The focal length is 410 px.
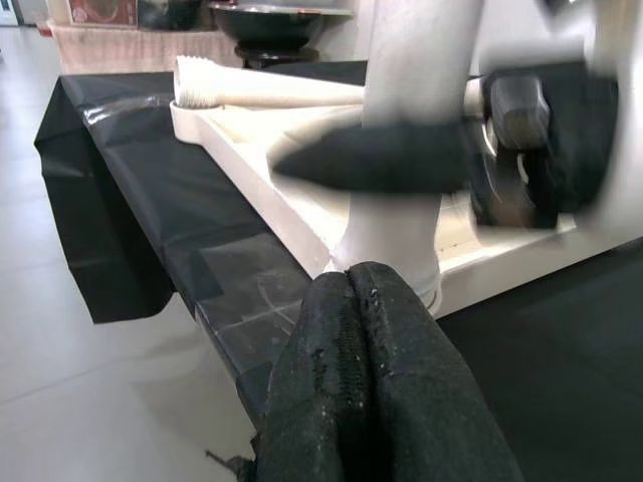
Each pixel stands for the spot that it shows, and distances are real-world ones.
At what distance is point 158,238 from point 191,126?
155mm

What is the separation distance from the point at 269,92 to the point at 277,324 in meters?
0.273

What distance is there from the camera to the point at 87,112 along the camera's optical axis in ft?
1.369

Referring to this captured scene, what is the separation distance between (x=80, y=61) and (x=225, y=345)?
2.542 ft

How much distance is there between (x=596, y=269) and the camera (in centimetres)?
24.5

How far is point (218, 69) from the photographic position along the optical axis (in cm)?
37.9

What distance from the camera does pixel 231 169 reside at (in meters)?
0.308

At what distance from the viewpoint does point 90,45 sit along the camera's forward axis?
725 millimetres

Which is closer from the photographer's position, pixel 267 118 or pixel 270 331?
pixel 270 331

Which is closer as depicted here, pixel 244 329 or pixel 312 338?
pixel 312 338

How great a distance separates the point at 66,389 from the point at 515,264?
913 millimetres

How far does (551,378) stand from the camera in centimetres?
18.1

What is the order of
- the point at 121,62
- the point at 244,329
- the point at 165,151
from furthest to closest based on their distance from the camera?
the point at 121,62, the point at 165,151, the point at 244,329

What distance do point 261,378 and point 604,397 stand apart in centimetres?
14.4

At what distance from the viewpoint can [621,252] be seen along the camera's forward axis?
0.266 meters

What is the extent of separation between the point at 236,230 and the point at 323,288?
0.187 metres

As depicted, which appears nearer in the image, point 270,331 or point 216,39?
point 270,331

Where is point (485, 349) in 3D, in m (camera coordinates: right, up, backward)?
(0.075, -0.050, -0.192)

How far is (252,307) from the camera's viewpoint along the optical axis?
0.197m

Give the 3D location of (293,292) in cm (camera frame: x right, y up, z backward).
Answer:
(-1.6, -2.5, -20.9)

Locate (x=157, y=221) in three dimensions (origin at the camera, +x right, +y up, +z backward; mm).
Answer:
(-107, 14, -261)

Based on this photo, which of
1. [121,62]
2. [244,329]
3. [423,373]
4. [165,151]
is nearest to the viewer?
[423,373]

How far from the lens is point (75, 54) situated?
0.722 metres
